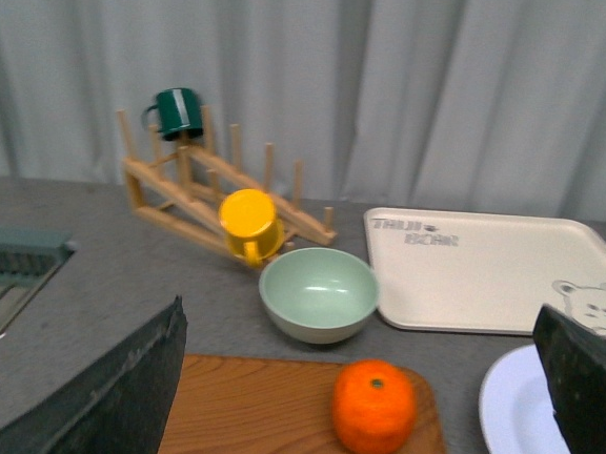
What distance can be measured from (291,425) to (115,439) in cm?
34.1

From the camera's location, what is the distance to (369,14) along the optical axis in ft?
2.00

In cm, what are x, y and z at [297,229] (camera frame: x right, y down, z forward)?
(-0.9, 0.4, 65.3)

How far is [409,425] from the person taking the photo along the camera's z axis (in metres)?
0.33

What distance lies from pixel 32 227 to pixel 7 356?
0.911 feet

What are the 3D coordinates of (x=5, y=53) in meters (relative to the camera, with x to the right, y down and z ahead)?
(-0.459, -0.269, 0.666)

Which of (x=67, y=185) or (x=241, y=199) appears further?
(x=67, y=185)

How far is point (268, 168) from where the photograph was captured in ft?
2.15

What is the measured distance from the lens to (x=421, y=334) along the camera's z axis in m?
0.49

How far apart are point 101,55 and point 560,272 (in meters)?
0.78

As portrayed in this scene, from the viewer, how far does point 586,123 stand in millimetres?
653

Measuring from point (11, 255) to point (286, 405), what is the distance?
1.642 ft

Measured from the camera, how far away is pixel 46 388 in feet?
1.36

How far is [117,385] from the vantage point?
7.1 centimetres

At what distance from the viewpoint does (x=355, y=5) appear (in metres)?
0.61

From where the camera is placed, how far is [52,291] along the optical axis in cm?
54.3

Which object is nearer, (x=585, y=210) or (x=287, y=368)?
(x=287, y=368)

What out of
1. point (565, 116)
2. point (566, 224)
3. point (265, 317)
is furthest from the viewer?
point (566, 224)

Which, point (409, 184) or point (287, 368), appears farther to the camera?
point (409, 184)

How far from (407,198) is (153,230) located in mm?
438

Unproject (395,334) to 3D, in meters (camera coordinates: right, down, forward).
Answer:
(0.109, 0.128, 0.491)

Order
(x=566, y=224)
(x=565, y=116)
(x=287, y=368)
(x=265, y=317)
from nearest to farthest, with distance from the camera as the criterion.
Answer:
1. (x=287, y=368)
2. (x=265, y=317)
3. (x=565, y=116)
4. (x=566, y=224)

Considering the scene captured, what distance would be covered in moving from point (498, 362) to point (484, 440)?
0.08 m
